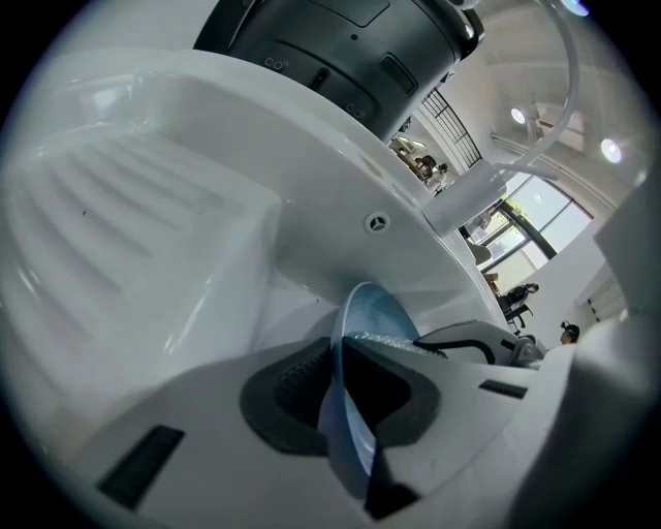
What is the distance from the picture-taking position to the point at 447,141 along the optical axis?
133.53 inches

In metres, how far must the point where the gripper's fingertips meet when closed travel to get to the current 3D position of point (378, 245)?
0.110

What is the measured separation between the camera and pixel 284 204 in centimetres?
13.4

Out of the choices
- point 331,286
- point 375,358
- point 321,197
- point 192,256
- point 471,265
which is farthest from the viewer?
point 471,265

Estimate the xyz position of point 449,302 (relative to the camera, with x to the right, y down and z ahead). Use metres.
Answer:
(0.242, 0.082, 0.277)

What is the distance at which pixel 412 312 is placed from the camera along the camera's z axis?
0.940 feet

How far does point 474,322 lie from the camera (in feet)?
0.465

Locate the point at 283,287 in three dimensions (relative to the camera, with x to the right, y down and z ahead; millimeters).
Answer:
(-58, 29, 175)

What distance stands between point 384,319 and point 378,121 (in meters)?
0.495

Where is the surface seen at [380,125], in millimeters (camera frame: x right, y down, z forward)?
(133, -392, 349)

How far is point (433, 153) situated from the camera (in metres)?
3.845

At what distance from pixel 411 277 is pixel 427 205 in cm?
10.8

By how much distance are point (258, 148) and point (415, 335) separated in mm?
310

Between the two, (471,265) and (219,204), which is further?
(471,265)

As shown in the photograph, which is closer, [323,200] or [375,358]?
[375,358]

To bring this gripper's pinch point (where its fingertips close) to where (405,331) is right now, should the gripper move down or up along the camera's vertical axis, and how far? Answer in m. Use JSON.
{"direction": "down", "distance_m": 0.053}

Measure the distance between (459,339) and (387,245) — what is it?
0.134 m

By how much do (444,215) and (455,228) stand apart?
29mm

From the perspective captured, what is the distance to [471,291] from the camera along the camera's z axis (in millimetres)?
257

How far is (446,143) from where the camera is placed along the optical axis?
11.293ft

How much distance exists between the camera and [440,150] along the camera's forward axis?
146.01 inches

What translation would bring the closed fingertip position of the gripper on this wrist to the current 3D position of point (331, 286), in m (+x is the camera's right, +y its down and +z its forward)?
(-0.012, -0.022, 0.098)

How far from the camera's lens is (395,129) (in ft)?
1.253

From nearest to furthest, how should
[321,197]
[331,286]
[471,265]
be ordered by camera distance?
[321,197]
[331,286]
[471,265]

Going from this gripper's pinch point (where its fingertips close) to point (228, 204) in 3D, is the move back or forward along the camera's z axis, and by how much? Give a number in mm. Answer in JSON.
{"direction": "back", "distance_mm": 27}

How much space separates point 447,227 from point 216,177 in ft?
0.835

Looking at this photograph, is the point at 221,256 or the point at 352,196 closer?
the point at 221,256
